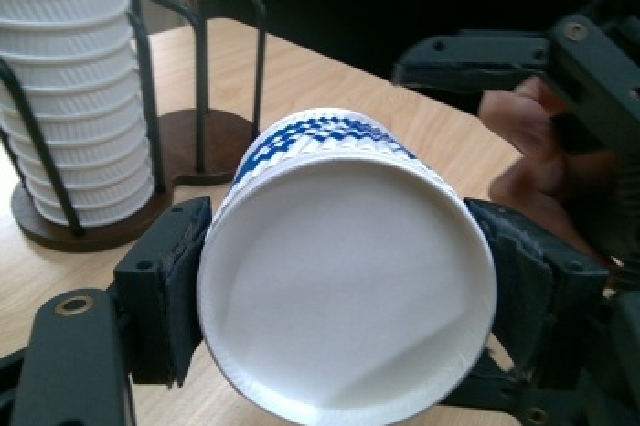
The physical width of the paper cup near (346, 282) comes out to 6 centimetres.
